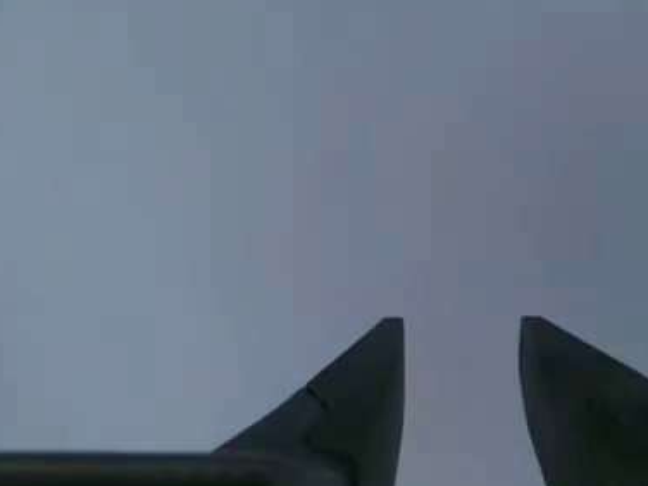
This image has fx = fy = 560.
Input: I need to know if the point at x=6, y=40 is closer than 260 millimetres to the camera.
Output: yep
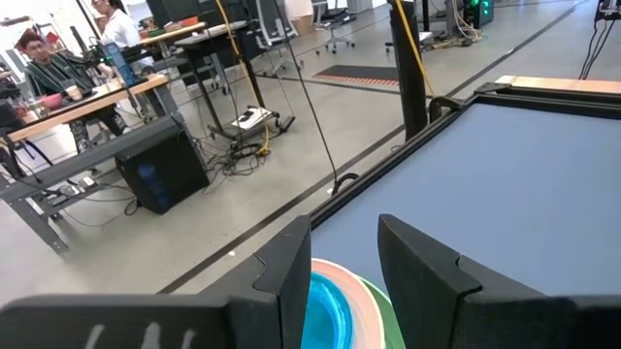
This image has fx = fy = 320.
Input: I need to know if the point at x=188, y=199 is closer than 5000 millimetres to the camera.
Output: yep
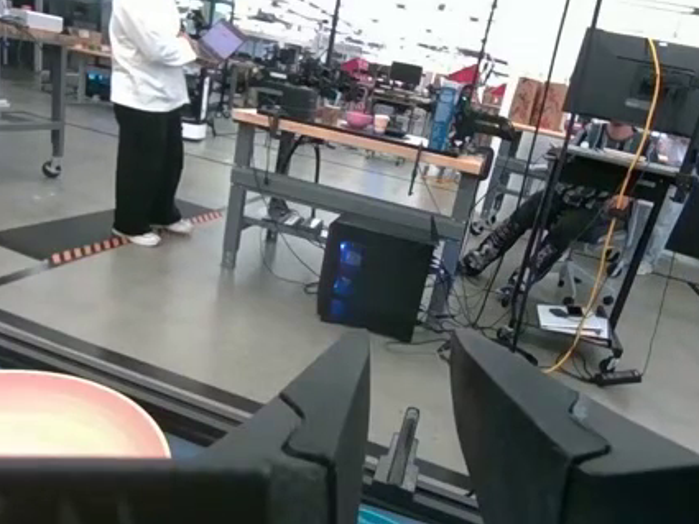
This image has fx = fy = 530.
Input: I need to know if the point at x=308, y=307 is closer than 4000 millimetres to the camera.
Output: yep
